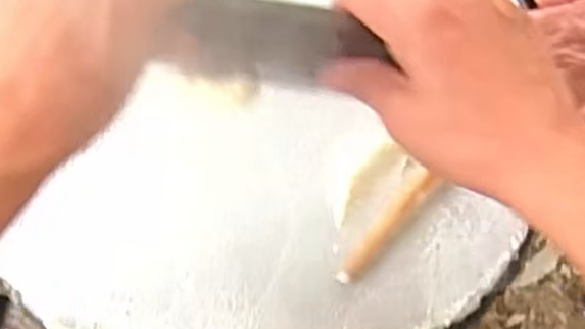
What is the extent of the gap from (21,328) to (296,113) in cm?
19.1

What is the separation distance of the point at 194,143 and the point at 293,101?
6.2 cm

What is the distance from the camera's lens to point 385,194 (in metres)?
0.446

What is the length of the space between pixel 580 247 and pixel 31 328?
0.890 ft

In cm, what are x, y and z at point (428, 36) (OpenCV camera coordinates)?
(5.2, -5.0, 32.0)

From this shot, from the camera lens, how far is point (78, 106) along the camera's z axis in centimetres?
28.4

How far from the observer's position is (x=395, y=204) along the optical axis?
443 mm

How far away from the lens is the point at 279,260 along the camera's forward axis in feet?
1.424

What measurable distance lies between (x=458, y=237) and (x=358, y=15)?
0.530ft

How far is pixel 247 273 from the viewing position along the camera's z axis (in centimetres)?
43.0

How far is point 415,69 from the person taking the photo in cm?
32.3

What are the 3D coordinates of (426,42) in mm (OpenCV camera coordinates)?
(51, -47, 320)

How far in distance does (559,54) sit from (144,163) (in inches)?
9.43

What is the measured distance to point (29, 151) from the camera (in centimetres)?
26.8

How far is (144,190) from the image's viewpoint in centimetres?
44.0

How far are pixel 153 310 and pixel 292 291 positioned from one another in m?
0.074

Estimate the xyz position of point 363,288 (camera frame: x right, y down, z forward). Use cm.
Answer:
(3.7, 6.6, 43.2)

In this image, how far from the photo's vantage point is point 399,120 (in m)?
0.333
